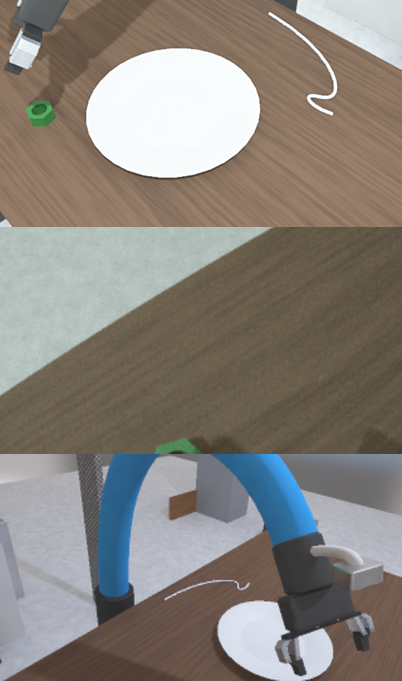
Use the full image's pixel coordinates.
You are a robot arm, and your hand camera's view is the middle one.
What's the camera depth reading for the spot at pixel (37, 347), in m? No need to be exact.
about 1.28 m
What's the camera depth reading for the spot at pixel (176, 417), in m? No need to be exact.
about 0.26 m
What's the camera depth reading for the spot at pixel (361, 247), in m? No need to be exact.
about 0.30 m
